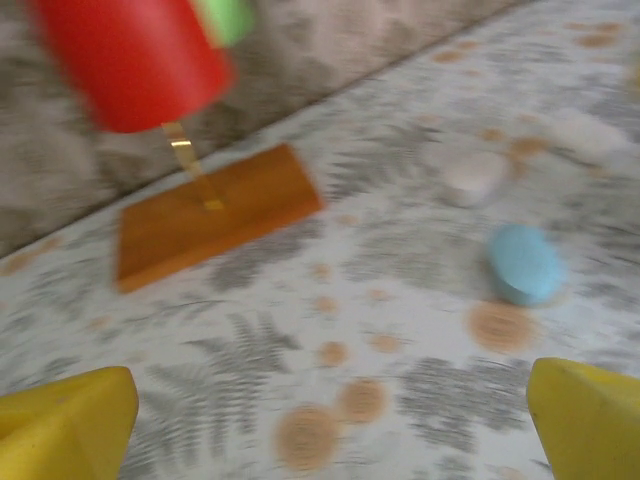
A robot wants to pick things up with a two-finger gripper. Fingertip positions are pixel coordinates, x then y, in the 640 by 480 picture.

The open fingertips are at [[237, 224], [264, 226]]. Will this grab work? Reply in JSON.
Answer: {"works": false, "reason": "too_narrow"}

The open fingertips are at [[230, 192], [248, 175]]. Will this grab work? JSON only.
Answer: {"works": false, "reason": "too_narrow"}

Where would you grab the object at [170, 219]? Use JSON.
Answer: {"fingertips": [[170, 155], [197, 154]]}

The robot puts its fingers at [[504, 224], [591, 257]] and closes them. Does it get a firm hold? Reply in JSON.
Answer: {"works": false, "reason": "slips"}

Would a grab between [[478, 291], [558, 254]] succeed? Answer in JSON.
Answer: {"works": true}

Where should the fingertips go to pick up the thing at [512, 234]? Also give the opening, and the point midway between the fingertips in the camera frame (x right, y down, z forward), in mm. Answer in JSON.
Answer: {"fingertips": [[478, 254], [566, 294]], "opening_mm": 64, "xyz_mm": [141, 24, 278]}

